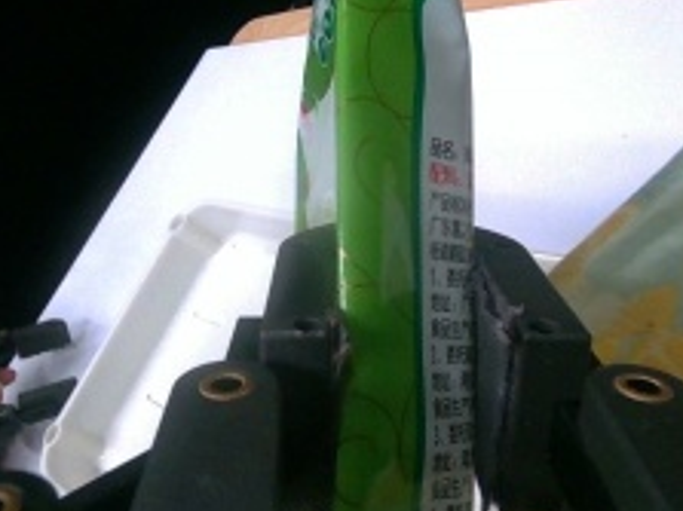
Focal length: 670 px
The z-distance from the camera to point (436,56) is 0.088 meters.
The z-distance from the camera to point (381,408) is 0.086 meters.
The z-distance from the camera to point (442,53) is 0.088 meters.
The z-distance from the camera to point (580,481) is 0.073 meters.
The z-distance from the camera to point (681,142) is 0.319 meters.
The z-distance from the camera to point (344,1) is 0.085 meters.
